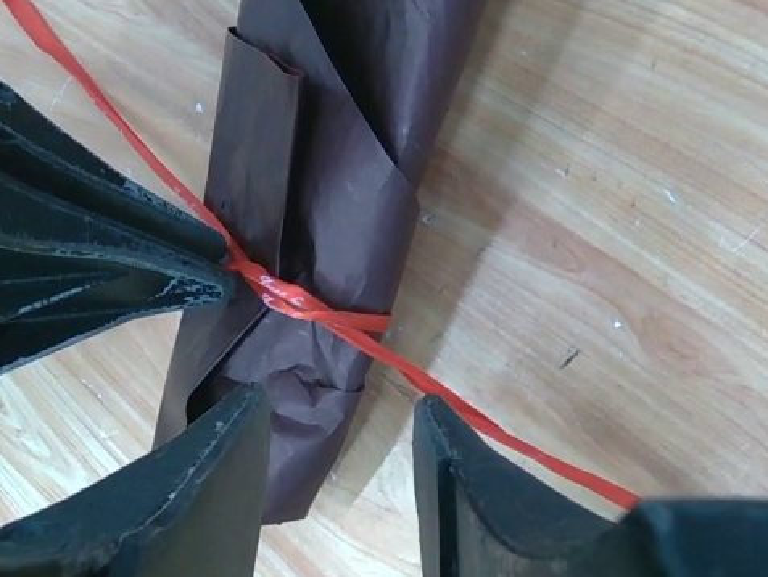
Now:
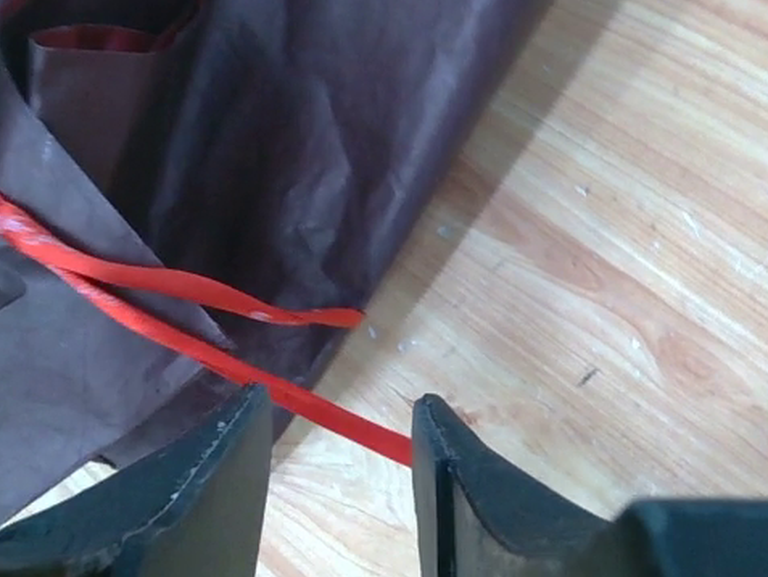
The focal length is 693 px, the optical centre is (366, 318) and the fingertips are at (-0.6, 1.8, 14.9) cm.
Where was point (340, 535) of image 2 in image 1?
[336, 517]
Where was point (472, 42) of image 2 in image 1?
[438, 9]
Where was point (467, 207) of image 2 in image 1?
[450, 194]
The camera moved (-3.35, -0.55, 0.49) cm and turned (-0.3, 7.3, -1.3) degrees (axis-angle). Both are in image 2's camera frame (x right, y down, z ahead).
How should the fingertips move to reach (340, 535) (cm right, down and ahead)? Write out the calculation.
Match in image 1: (336, 517)
Lens distortion: small
With the camera's turn undone = (336, 517) rotated by (0.3, -7.3, 1.3) degrees = (242, 514)
Disparity in x = 242 - 340 = -98 px
Pixels from centre = 242 - 366 = -124 px
Depth = (focal length × move right - pixels from centre × move ahead) / disparity = (693 × (-3.35) - (-124) × 0.49) / (-98) = (-2321.55 - (-60.76)) / (-98) = -2260.79 / (-98) = 23.1 cm
Right of the camera = (x - centre x) × depth / focal length = (340 - 366) × 23.1 / 693 = -0.9 cm
Down from the camera = (y - centre y) × depth / focal length = (535 - 318) × 23.1 / 693 = 7.2 cm
From the fingertips = (right, down, depth) - fingertips = (-0.9, 7.2, 23.1) - (-0.6, 1.8, 14.9) = (-0.3, 5.4, 8.2) cm
If I closed now, would that point be between the fingertips? no
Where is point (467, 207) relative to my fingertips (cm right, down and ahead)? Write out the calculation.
Match in image 1: (450, 194)
Lens distortion: small
With the camera's turn undone = (450, 194) rotated by (0.3, -7.3, 1.3) degrees = (364, 192)
Disparity in x = 364 - 467 = -103 px
Pixels from centre = 364 - 366 = -2 px
Depth = (focal length × move right - pixels from centre × move ahead) / disparity = (693 × (-3.35) - (-2) × 0.49) / (-103) = (-2321.55 - (-0.98)) / (-103) = -2320.57 / (-103) = 22.5 cm
Right of the camera = (x - centre x) × depth / focal length = (467 - 366) × 22.5 / 693 = 3.3 cm
Down from the camera = (y - centre y) × depth / focal length = (207 - 318) × 22.5 / 693 = -3.6 cm
From the fingertips = (right, down, depth) - fingertips = (3.3, -3.6, 22.5) - (-0.6, 1.8, 14.9) = (3.9, -5.4, 7.6) cm
If I closed now, would that point be between the fingertips? no
